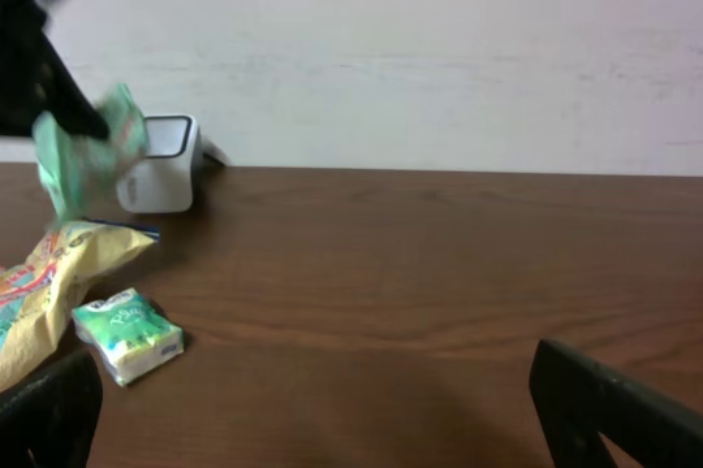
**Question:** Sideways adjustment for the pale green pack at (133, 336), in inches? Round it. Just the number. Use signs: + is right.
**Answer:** -5

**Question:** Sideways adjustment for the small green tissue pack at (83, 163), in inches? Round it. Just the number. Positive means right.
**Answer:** -7

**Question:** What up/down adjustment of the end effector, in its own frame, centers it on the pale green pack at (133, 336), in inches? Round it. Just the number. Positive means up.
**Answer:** -5

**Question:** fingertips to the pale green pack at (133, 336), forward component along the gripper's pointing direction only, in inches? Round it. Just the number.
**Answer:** 6

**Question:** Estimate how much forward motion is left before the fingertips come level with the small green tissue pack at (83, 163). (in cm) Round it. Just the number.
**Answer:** 24

